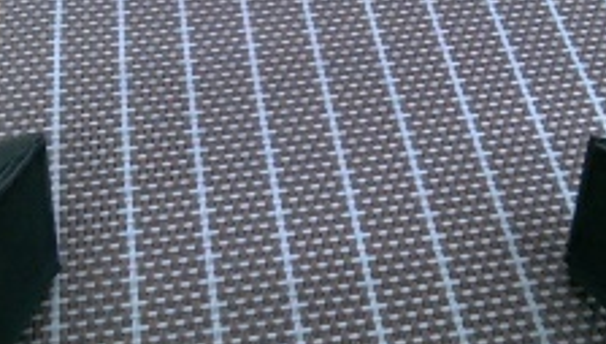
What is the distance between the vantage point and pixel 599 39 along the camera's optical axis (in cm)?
12.2

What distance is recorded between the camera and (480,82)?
0.116m

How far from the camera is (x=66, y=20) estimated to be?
0.378 feet

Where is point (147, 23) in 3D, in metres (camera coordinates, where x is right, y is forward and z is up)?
(-0.032, 0.116, 0.030)

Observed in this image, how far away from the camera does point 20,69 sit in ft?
0.361

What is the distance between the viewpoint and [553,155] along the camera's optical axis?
0.110 m

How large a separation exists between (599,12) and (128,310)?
110mm

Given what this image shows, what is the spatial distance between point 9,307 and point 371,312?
5.4cm

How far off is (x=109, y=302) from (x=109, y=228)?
0.012 m

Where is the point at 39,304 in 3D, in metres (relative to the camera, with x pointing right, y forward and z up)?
(-0.043, 0.093, -0.021)

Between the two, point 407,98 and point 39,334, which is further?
point 407,98

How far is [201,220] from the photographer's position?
101 mm

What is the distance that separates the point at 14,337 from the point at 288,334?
0.132 feet

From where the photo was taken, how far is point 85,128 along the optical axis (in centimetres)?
10.6

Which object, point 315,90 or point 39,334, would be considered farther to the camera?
point 315,90

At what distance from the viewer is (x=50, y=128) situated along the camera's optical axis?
106 mm
